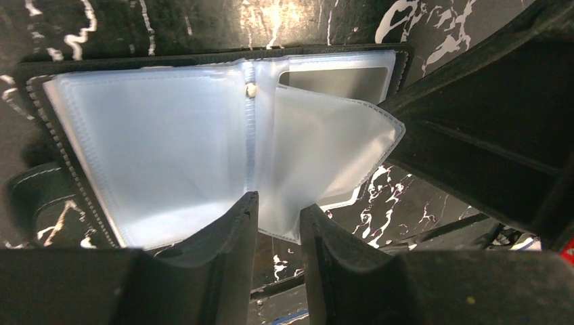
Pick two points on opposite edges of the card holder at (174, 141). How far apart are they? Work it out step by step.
Physical size ≈ 13.9 cm
Edges: (64, 165), (397, 141)
Size in the image = √((397 − 64)² + (165 − 141)²) = 334 px
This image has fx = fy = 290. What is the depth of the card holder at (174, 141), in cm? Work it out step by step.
Depth = focal length × physical size ÷ size in the image = 290 × 13.9 ÷ 334 = 12.1 cm
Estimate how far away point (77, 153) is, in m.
0.115
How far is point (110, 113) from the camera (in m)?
0.109
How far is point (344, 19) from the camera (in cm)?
12.0
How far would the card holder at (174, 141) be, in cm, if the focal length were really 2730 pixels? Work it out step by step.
Depth = focal length × physical size ÷ size in the image = 2730 × 13.9 ÷ 334 = 113.6 cm
